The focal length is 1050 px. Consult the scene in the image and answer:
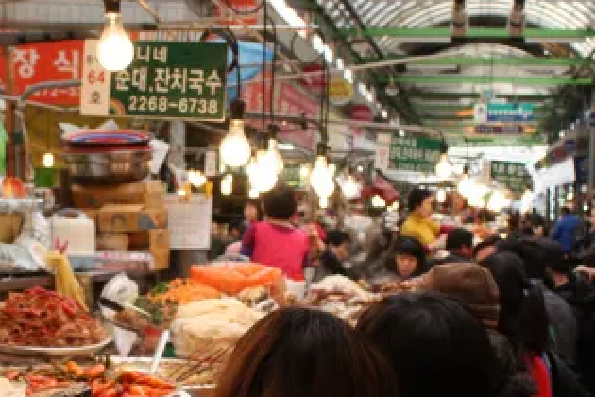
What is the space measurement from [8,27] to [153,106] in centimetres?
143

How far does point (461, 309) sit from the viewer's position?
2.29m

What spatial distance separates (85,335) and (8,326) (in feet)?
0.97

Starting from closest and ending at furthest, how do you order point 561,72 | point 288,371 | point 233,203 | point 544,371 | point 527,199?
1. point 288,371
2. point 544,371
3. point 233,203
4. point 561,72
5. point 527,199

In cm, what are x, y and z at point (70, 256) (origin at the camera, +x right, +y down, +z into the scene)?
(-189, 47, 862)

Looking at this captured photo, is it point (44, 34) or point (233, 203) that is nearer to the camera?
point (44, 34)

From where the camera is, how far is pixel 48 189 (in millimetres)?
9993

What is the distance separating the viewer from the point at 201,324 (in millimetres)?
4524

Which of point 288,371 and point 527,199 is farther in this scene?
point 527,199

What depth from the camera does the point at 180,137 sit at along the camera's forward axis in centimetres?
1512

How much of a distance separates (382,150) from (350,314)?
17846 millimetres

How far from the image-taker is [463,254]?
8.90m

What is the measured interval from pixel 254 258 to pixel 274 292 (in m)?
2.37

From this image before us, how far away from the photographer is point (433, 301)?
2.29 metres

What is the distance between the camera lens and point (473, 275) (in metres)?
3.56

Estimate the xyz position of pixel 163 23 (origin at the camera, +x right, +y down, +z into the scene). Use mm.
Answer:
(-1004, -1300, 7902)

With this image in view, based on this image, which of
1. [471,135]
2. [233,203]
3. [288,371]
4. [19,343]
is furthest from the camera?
[471,135]

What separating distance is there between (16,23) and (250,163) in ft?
8.44

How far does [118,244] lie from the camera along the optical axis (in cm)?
960

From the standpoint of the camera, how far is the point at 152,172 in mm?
10571

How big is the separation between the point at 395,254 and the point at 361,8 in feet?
68.6

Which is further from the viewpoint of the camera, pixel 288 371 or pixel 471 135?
pixel 471 135

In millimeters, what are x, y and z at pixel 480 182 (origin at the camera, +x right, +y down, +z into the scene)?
(6351, -519, 37999)
